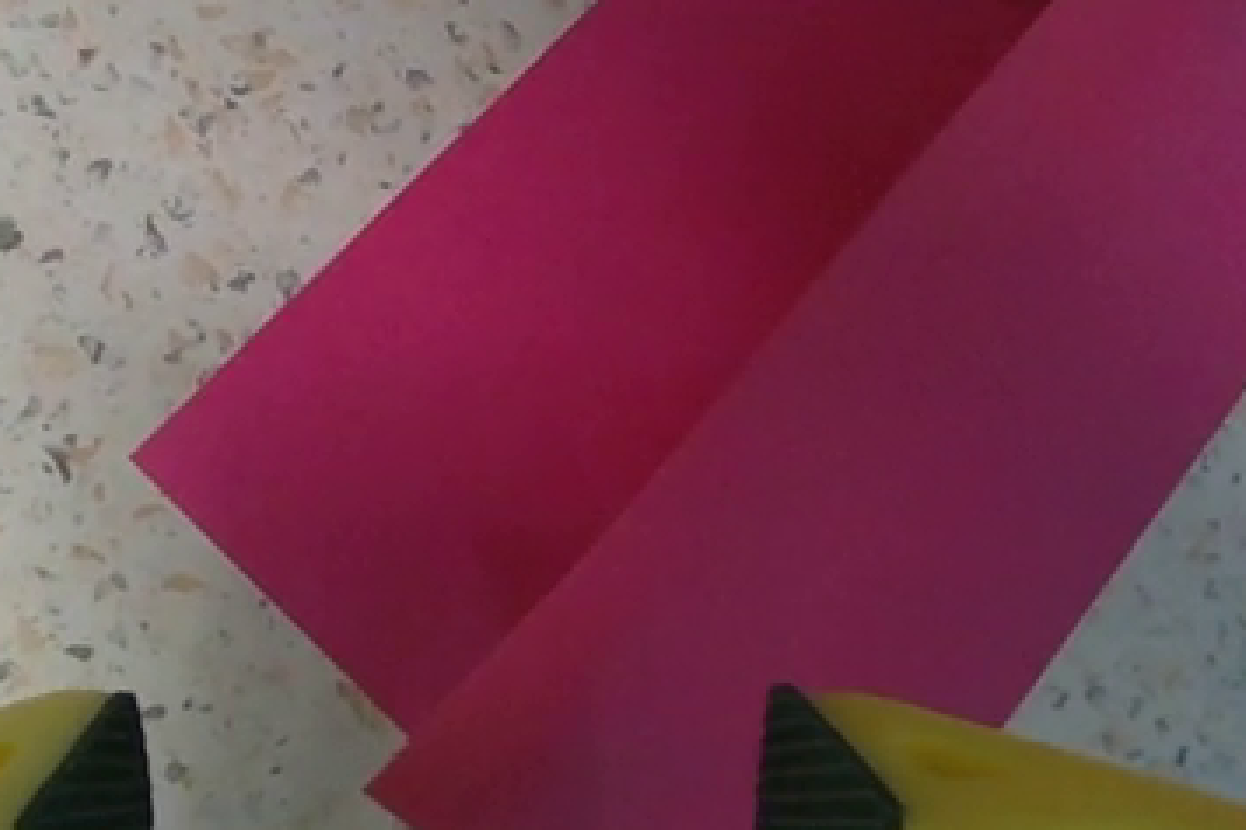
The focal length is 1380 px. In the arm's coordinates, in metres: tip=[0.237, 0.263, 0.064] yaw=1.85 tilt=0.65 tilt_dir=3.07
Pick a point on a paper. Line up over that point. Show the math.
Paper: pixel (467, 397)
Going straight down, the gripper lands at: (325, 651)
Gap right in the image ≈ 0.016 m
Gap up in the image ≈ 0.028 m
Image right, in the arm's axes = (cos(yaw), sin(yaw)) = (cos(1.85), sin(1.85)) = (-0.276, 0.961)
Image up, in the arm's axes = (-sin(yaw), cos(yaw)) = (-0.961, -0.276)
Move = gap right × image right + gap up × image up = 0.016 × (-0.276, 0.961) + 0.028 × (-0.961, -0.276) = (-0.031, 0.008) m
Target = tip + move = (0.237, 0.263) + (-0.031, 0.008) = (0.206, 0.271) m
Distance to move = √((-0.031)² + 0.008²) = 0.032 m
Lined up already (within 0.02 m)? 0.032 ≥ 0.02, so no
